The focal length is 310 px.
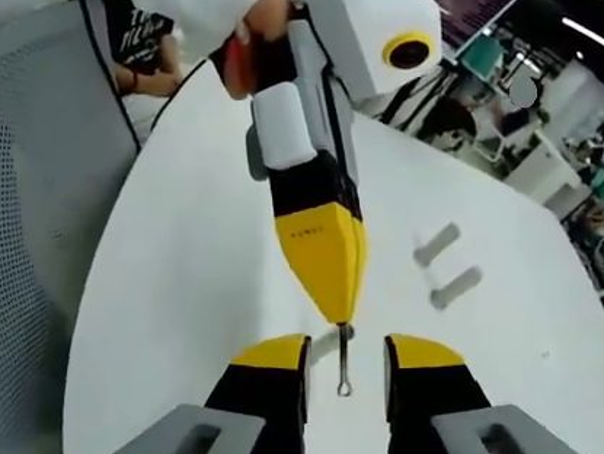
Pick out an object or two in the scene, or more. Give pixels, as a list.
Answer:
- cotter pin (342, 354)

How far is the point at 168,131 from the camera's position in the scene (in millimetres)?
319

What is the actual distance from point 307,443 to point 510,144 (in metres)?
3.79

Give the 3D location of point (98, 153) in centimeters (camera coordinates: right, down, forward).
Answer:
(-18.3, -5.9, 22.3)

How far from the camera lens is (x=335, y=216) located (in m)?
0.12

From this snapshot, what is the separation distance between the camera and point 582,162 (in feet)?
9.41

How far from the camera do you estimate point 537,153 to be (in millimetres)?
2722

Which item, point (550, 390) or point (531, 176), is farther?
point (531, 176)

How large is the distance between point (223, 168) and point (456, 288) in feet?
0.95

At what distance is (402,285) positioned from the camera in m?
0.33

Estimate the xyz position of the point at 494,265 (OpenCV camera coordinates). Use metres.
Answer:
(0.316, 0.071, 0.438)

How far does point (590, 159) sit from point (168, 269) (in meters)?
4.86

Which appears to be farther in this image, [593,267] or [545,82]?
[545,82]

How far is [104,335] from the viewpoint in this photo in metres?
0.18

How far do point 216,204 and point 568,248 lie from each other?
40.62 inches

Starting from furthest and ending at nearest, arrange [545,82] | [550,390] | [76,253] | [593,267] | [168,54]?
[545,82], [593,267], [168,54], [550,390], [76,253]

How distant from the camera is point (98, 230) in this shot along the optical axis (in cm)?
22.9

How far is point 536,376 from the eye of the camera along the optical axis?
1.027ft
